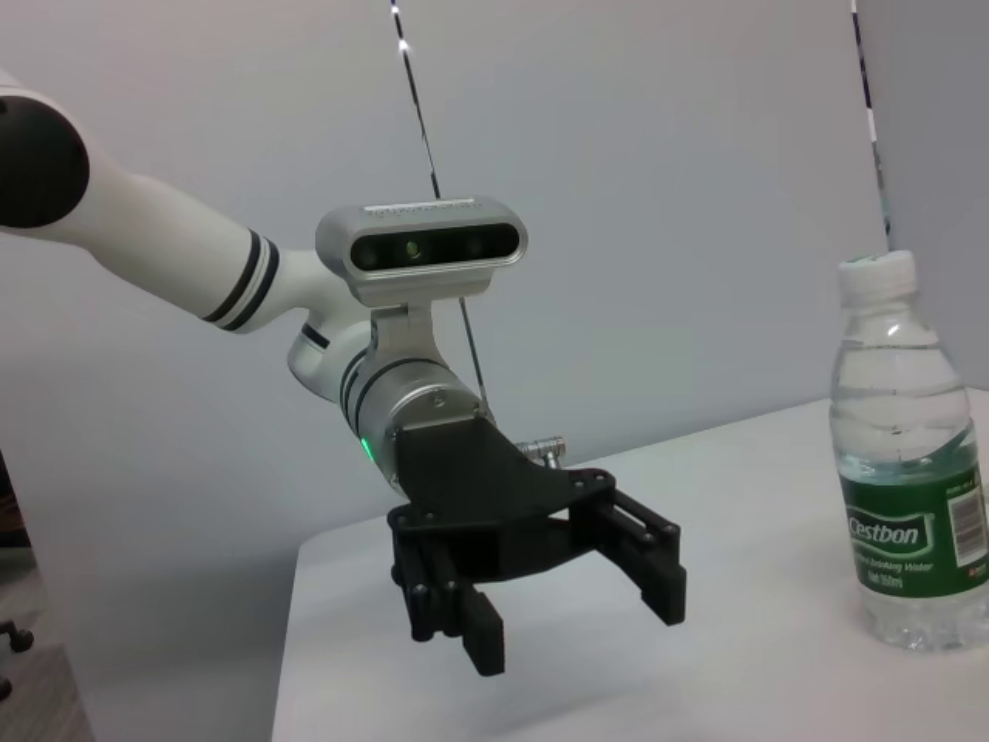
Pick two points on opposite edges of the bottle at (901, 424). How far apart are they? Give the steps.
Physical size: about 17.6 cm
Edge pixels: (871, 258), (942, 649)
Size in pixels = sqrt((942 - 871)^2 + (649 - 258)^2) = 397 px
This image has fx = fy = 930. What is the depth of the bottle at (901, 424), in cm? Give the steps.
Depth = focal length * physical size / size in pixels = 930 * 17.6 / 397 = 41.2 cm
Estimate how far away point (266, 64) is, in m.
0.798
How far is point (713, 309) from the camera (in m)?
0.885
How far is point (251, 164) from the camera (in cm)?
80.8
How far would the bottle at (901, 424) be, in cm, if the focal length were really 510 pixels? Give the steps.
Depth = focal length * physical size / size in pixels = 510 * 17.6 / 397 = 22.6 cm
